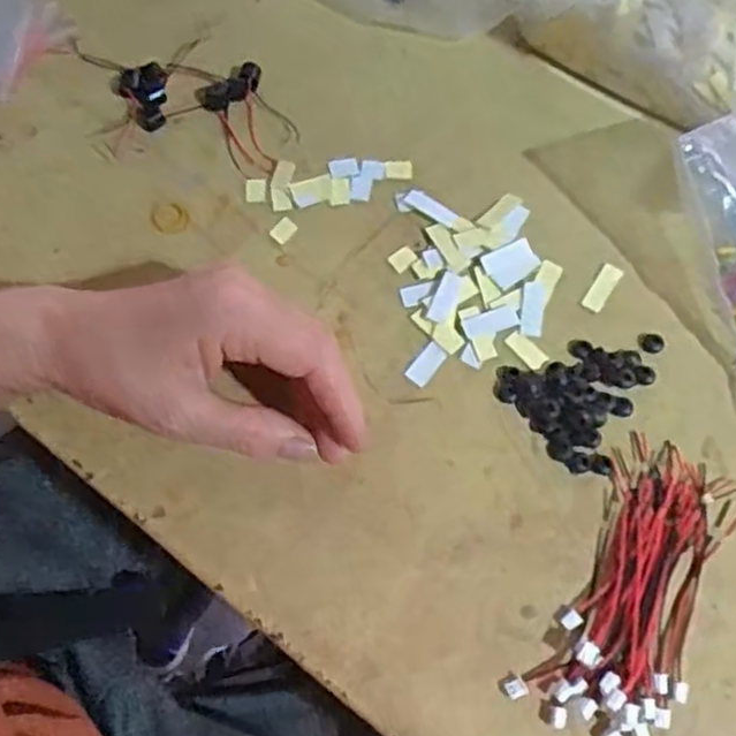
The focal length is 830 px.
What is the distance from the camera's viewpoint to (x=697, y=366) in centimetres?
41.9

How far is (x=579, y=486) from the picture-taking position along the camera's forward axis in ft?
1.288

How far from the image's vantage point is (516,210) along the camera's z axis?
441mm

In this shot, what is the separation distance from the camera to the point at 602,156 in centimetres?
45.7

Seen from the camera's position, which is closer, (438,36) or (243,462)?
(243,462)

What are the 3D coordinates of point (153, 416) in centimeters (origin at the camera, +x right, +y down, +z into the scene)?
(-8.7, 2.0, 33.4)

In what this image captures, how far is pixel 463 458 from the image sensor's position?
396 millimetres

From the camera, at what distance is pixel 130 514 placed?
374mm

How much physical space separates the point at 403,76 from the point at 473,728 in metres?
0.336

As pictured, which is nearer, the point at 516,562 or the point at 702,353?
the point at 516,562

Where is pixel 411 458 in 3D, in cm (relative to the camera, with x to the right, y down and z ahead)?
(2.0, 4.3, 39.4)

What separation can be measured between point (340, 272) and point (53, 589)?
11.68 inches

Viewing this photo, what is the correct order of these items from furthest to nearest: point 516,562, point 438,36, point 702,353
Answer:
point 438,36 → point 702,353 → point 516,562

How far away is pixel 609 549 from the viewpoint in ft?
1.247

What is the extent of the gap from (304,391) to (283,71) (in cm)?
21.7

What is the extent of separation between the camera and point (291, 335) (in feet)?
1.070

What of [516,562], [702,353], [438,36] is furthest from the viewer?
[438,36]

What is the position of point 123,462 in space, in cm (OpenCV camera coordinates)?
(-11.3, 4.4, 37.9)

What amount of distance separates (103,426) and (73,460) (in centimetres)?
2.0

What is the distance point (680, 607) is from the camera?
37.3cm

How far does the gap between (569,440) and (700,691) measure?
12.0 cm

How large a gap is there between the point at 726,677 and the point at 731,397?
12.9cm
